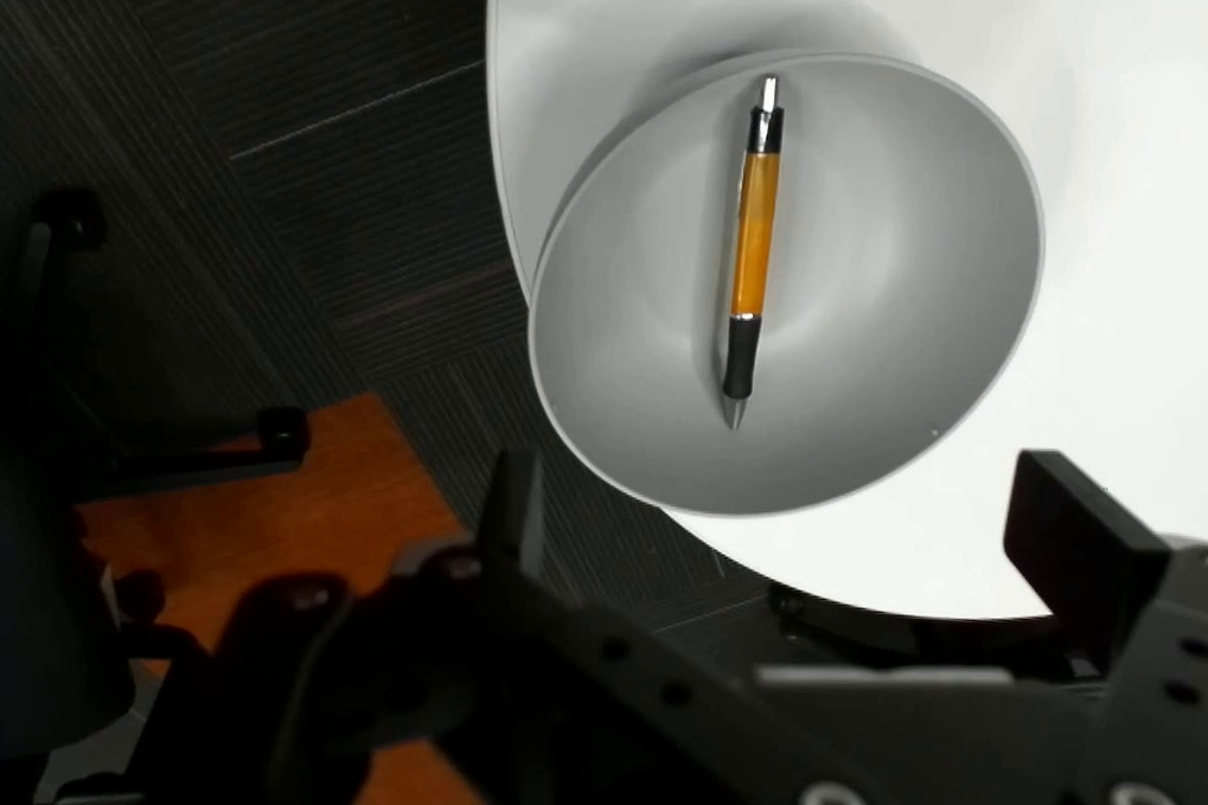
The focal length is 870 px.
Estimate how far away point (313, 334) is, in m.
1.183
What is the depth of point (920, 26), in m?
0.307
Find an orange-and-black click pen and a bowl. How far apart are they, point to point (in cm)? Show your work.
Orange-and-black click pen: pixel (762, 153), depth ≈ 30.0 cm
Bowl: pixel (911, 222), depth ≈ 32.9 cm
Gap across the image ≈ 6.4 cm
Depth gap = 32.9 − 30.0 = 2.9 cm
Distance = √(gap across the image² + depth gap²) = √(6.4² + 2.9²) = 7.0 cm
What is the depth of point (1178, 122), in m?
0.338
